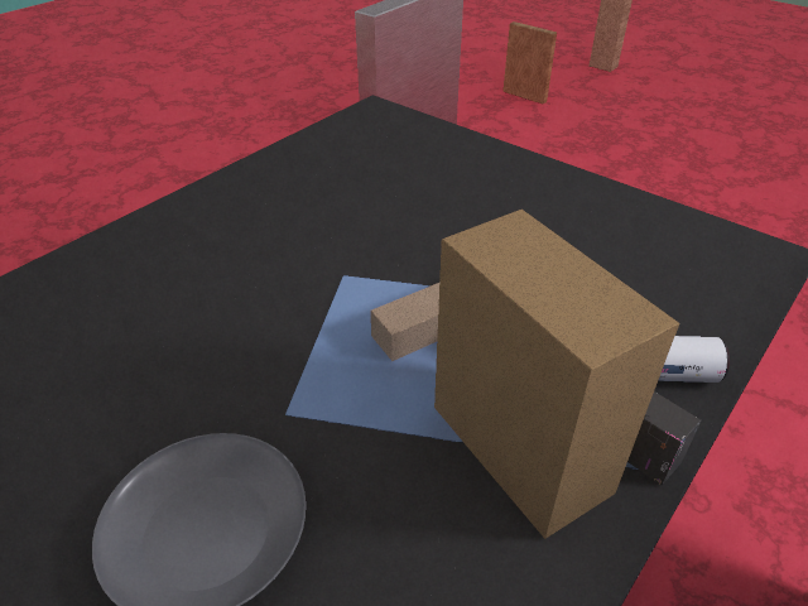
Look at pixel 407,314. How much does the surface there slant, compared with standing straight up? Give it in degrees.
~90°.
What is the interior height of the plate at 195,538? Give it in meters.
~0.023 m.
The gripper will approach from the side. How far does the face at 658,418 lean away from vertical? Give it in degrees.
~89°.
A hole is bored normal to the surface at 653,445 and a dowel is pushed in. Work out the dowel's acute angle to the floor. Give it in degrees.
~0°.
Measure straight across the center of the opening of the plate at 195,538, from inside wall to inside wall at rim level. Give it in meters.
~0.192 m.
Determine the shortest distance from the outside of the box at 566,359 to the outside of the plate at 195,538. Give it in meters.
~0.174 m.
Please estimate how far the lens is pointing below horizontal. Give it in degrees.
~41°.
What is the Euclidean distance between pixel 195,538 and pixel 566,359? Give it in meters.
~0.395 m.
